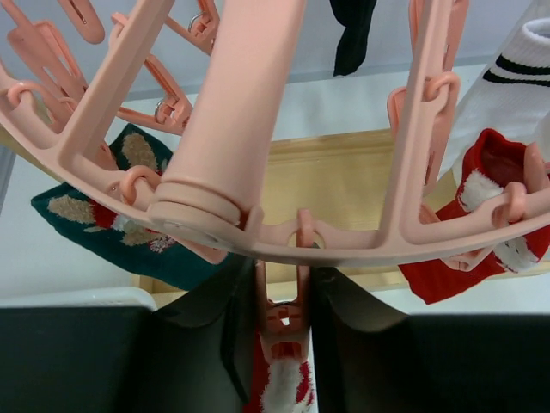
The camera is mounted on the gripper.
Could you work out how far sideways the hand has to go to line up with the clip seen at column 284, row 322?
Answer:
0.001 m to the right
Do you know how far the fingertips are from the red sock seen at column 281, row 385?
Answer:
~0.054 m
